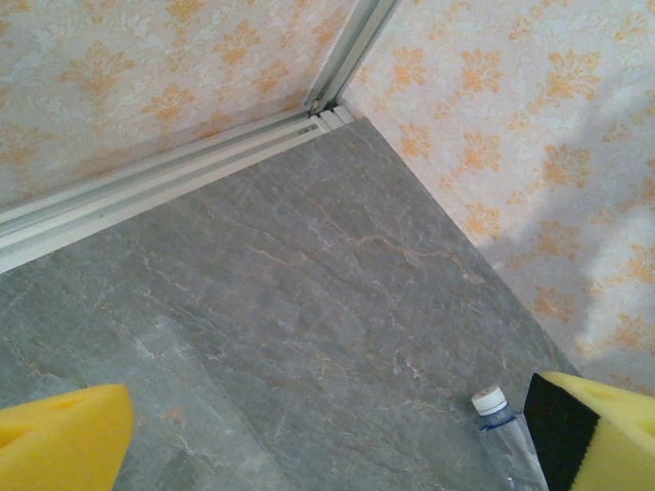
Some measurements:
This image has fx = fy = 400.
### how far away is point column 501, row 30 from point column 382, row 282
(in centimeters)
30.2

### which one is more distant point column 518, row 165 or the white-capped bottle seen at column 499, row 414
point column 518, row 165

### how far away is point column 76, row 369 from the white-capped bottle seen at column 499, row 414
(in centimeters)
38.9

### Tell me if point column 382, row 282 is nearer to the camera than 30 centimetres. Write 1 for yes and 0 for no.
0

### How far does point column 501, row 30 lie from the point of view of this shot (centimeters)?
42.5

